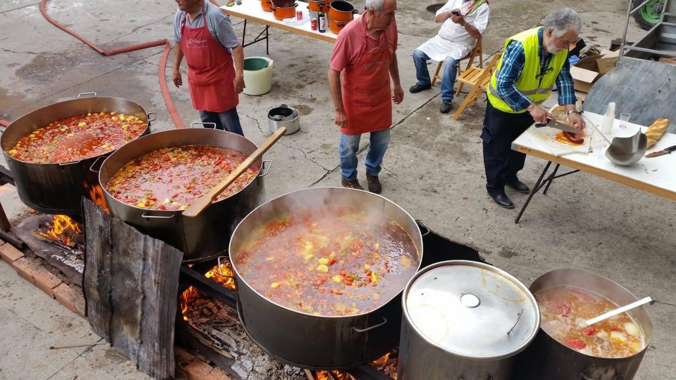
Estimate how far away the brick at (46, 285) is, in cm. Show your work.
Edge pixels: (32, 272), (55, 287)
True span ~ 22.7 cm
Span in pixels = sqrt((55 - 32)**2 + (287 - 272)**2) = 27 px
Focal length ~ 480 px
Depth = focal length * true span / span in pixels = 480 * 22.7 / 27 = 403.6 cm
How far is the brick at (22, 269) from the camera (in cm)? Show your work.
Edge pixels: (15, 260), (33, 283)
True span ~ 25.0 cm
Span in pixels = sqrt((33 - 15)**2 + (283 - 260)**2) = 29 px
Depth = focal length * true span / span in pixels = 480 * 25.0 / 29 = 413.8 cm
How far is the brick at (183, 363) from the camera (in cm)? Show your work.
Edge pixels: (180, 347), (180, 379)
True span ~ 22.3 cm
Span in pixels = 379 - 347 = 32 px
Depth = focal length * true span / span in pixels = 480 * 22.3 / 32 = 334.5 cm
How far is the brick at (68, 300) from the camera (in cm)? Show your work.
Edge pixels: (52, 290), (84, 310)
True span ~ 30.2 cm
Span in pixels = sqrt((84 - 52)**2 + (310 - 290)**2) = 38 px
Depth = focal length * true span / span in pixels = 480 * 30.2 / 38 = 381.5 cm
